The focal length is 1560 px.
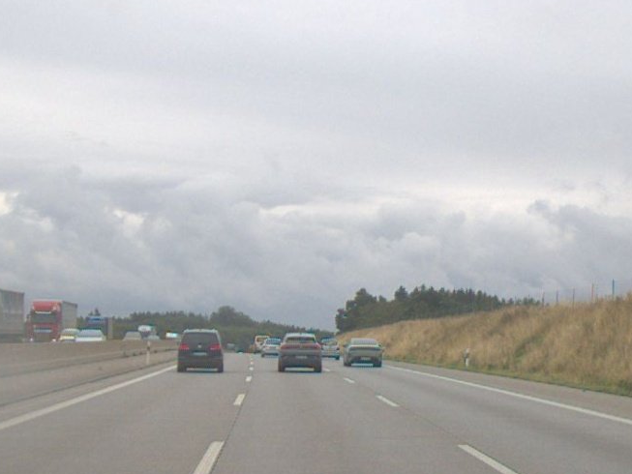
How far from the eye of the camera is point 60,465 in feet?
58.3

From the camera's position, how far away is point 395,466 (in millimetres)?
18206

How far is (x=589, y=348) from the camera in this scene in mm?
69548

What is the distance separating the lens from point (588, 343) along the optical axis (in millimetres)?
69537

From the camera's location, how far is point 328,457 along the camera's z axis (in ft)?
63.4
